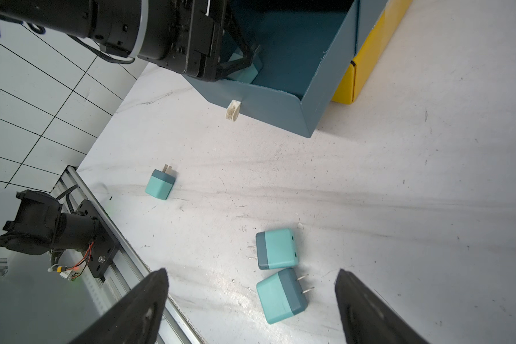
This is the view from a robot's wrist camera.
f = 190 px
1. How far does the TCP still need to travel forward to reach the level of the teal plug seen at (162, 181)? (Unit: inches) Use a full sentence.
To be level with the teal plug seen at (162, 181), the gripper must still advance 9.9 in.
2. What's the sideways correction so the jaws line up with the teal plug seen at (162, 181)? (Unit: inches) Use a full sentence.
The lateral move that lines the hand up with the teal plug seen at (162, 181) is 6.7 in left.
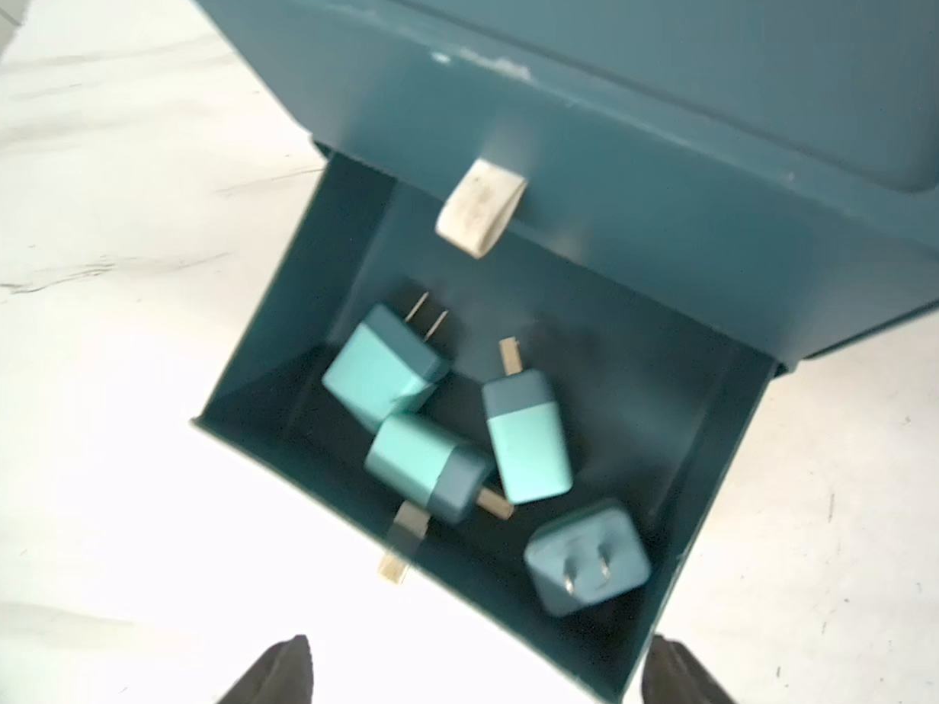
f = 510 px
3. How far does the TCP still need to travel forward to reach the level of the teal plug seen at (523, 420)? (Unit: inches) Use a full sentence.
To be level with the teal plug seen at (523, 420), the gripper must still advance 5.2 in.
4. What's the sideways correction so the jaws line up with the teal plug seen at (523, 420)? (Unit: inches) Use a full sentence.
The lateral move that lines the hand up with the teal plug seen at (523, 420) is 0.7 in right.
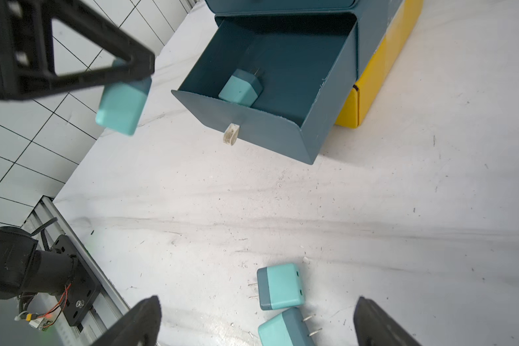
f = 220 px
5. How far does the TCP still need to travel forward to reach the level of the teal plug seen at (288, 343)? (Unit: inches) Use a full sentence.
To be level with the teal plug seen at (288, 343), the gripper must still advance 2.6 in.
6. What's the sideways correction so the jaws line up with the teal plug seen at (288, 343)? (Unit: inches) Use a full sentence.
The lateral move that lines the hand up with the teal plug seen at (288, 343) is 1.1 in right.
